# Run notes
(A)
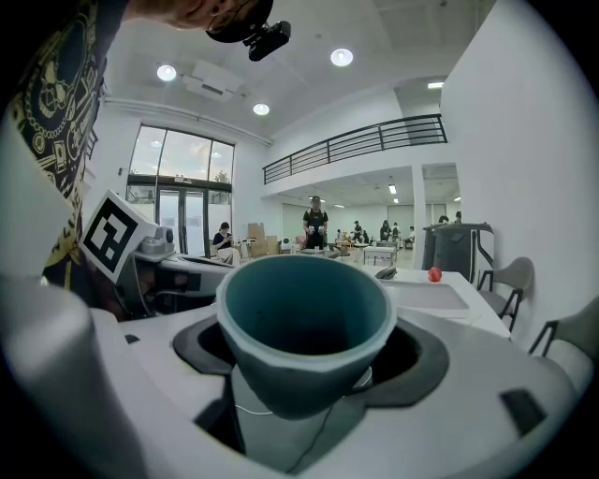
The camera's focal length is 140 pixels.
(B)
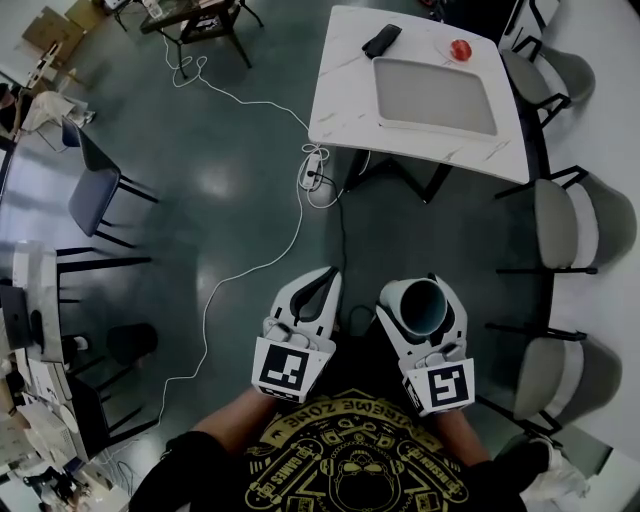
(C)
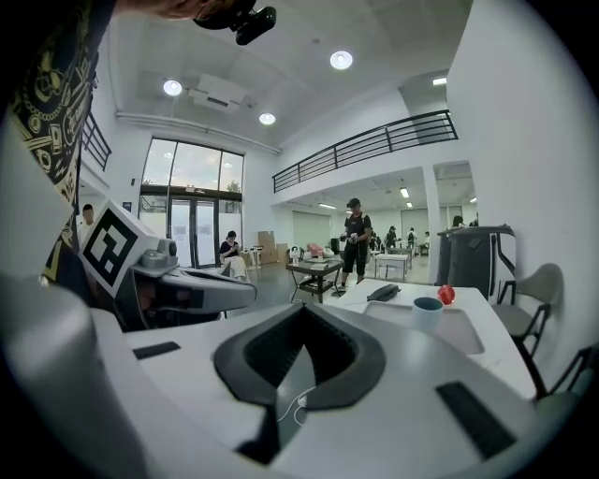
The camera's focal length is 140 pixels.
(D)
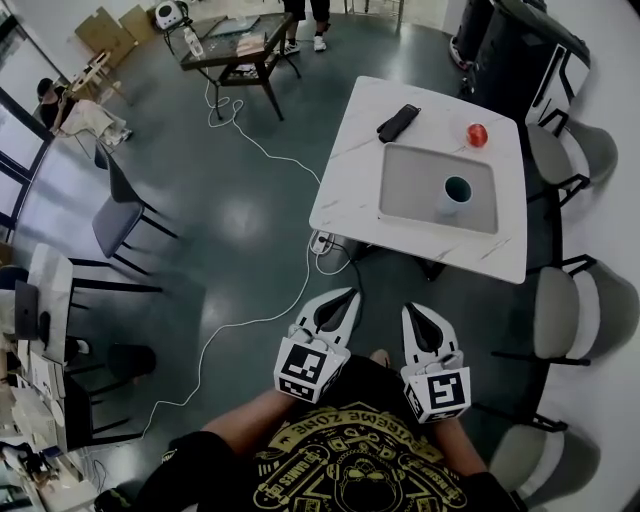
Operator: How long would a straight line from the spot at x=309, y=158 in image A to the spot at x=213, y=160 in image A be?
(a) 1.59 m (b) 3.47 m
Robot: b
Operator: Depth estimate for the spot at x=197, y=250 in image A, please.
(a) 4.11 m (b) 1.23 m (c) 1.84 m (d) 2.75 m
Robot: a
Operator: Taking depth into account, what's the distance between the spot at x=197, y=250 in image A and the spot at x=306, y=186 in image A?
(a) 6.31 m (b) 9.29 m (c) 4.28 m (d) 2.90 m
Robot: c
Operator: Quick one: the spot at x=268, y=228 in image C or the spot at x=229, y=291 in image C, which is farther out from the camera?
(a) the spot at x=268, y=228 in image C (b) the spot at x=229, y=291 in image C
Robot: a
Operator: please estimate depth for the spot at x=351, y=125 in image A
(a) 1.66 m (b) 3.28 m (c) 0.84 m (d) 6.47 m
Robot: b
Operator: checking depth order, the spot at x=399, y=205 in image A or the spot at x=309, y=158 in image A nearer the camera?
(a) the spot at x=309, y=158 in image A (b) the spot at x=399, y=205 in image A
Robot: a
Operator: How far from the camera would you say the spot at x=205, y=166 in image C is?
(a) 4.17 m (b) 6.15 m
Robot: a
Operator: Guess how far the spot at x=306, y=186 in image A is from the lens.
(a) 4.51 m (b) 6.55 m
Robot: a
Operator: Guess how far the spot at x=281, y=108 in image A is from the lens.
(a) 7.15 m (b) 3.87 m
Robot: b
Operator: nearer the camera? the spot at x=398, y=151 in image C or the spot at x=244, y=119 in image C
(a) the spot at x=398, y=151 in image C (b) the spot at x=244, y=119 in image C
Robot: a
